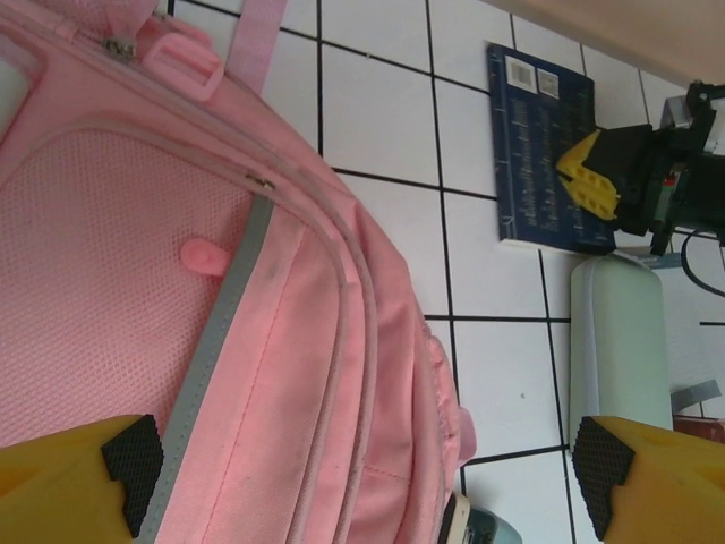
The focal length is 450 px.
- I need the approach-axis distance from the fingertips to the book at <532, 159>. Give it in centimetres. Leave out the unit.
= 32.4
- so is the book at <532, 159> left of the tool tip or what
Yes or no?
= No.
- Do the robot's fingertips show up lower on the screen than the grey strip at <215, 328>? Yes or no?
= Yes.
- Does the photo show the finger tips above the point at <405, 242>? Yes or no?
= No.
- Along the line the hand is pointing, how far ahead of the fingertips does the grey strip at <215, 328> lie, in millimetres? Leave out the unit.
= 85
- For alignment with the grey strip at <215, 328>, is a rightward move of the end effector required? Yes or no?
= No.
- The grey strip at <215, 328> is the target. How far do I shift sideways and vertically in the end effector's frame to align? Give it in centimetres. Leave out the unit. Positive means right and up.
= [-6.1, -2.9]
